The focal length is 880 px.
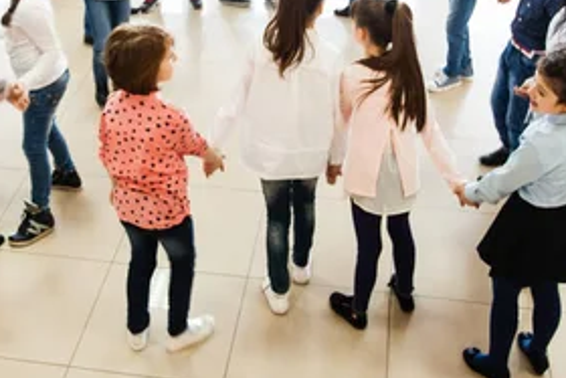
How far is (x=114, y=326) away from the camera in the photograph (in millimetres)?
3344

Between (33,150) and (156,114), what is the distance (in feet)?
3.63

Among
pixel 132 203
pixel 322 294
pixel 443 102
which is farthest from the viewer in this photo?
pixel 443 102

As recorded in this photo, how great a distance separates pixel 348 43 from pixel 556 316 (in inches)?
101

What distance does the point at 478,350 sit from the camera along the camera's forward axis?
326 centimetres

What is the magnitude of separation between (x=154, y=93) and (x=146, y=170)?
0.24 m

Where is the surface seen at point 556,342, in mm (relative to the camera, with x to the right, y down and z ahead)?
(997, 556, 3366)

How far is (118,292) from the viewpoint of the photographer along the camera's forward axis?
3.49 m

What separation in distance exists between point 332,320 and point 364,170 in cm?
76

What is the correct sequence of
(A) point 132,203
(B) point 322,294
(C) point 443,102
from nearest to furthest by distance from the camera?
1. (A) point 132,203
2. (B) point 322,294
3. (C) point 443,102

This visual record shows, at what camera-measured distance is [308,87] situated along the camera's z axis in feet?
9.32

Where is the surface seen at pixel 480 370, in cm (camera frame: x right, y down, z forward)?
(68, 63, 320)

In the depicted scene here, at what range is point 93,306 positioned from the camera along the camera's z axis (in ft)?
11.2

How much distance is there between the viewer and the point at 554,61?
257cm

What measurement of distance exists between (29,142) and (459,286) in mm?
1818

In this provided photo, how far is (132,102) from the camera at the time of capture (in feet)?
8.65

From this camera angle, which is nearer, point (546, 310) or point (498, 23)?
point (546, 310)

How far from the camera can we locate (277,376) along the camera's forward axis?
318cm

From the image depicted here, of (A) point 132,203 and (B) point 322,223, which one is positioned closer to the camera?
(A) point 132,203

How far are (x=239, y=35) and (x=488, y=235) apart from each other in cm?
275

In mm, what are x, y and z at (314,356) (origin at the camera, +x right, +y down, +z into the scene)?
(109, 604, 3262)

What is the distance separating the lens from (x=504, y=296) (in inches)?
118

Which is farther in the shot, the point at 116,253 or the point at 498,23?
the point at 498,23
